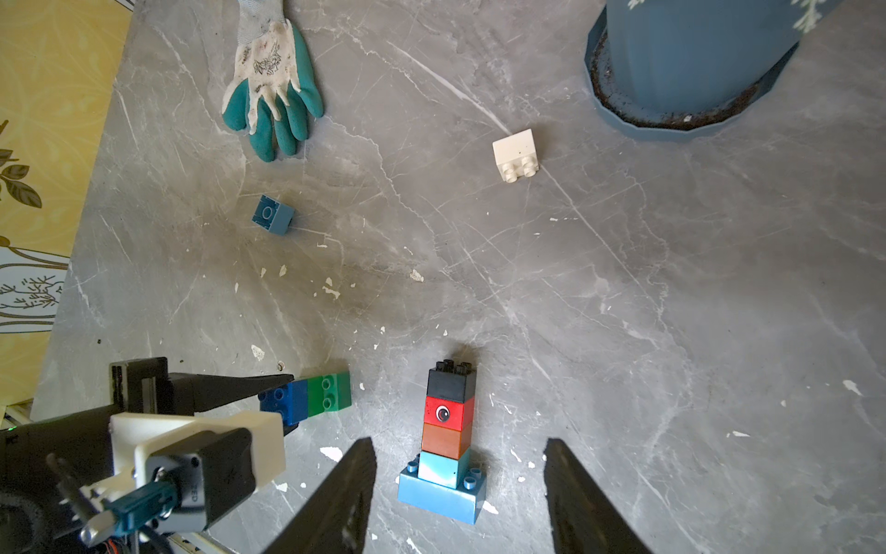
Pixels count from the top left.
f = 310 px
Give your best guess for how wide the white brick located at (515, 153) is. About 3.2 cm
Could you estimate how far the long blue base brick located at (438, 498) is from the camera? About 23.5 cm
Tell me: the grey marble tabletop located at (671, 287) or the loose blue square brick located at (274, 214), which is nearer the camera? The grey marble tabletop
How far is the blue plant pot located at (695, 72) from me, looking through this camera? About 19.1 cm
How far away does the white brick located at (515, 153) sit from the point where this was shot? About 25.0 cm
